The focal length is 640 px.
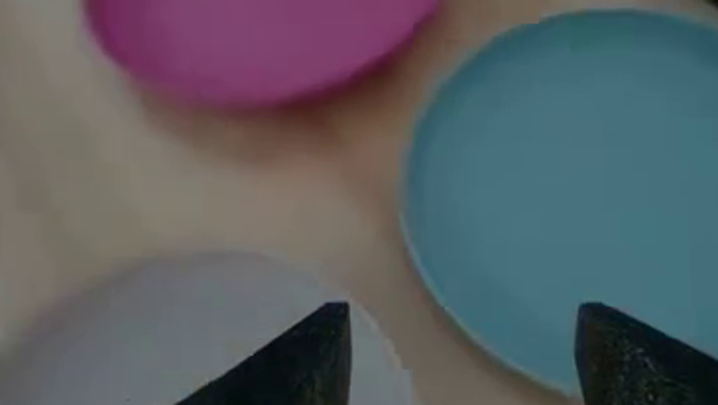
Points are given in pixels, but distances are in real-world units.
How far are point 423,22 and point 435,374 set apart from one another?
16.9 centimetres

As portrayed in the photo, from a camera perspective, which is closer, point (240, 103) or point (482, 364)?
point (482, 364)

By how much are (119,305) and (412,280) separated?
5.02 inches

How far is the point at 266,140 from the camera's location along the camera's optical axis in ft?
1.042

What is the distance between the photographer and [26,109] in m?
0.351

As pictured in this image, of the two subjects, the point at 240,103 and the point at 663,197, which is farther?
the point at 240,103

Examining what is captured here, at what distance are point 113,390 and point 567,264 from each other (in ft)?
0.633

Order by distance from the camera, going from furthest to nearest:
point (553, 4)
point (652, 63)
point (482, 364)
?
point (553, 4) > point (652, 63) > point (482, 364)

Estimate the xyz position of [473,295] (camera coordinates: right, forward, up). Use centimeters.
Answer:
(4.7, 25.8, -3.8)

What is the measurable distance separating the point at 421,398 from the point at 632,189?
0.425 feet

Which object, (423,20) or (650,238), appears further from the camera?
(423,20)

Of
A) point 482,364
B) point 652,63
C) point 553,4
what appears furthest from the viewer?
point 553,4

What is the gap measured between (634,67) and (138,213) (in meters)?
0.244

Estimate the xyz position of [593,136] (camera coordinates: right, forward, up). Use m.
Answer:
(0.109, 0.288, 0.031)

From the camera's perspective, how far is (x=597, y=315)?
3.77 inches

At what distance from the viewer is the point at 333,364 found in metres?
0.087

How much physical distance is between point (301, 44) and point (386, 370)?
181 mm

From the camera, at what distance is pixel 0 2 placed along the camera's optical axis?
39.8cm

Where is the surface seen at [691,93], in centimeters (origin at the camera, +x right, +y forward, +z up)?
(15.5, 28.5, 5.1)

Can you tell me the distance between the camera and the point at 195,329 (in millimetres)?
272

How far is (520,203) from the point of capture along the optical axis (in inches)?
10.90

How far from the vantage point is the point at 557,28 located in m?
0.305

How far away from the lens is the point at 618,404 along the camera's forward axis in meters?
0.085
